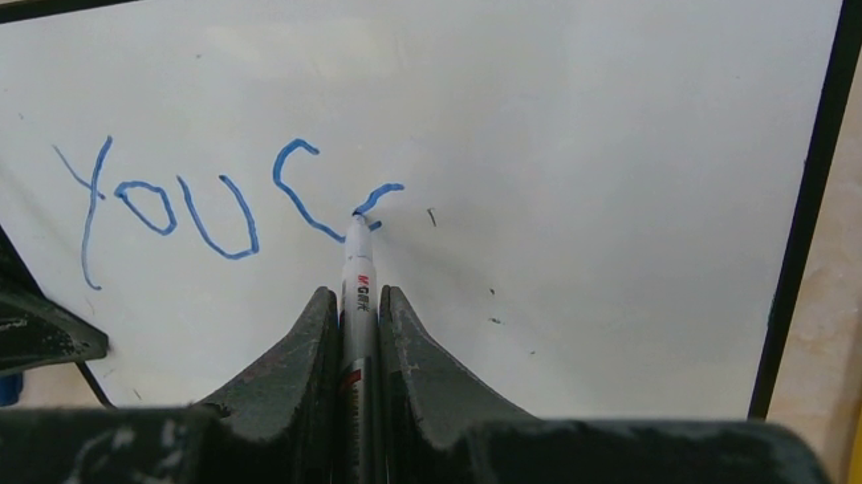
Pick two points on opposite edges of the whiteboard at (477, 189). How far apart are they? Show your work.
True size ~ 28.6 cm
Endpoints: (13, 245), (807, 150)
Size in the image = sqrt((807 - 13)**2 + (245 - 150)**2) = 800 px
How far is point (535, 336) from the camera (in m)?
0.206
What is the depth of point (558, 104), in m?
0.156
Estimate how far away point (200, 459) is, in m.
0.032
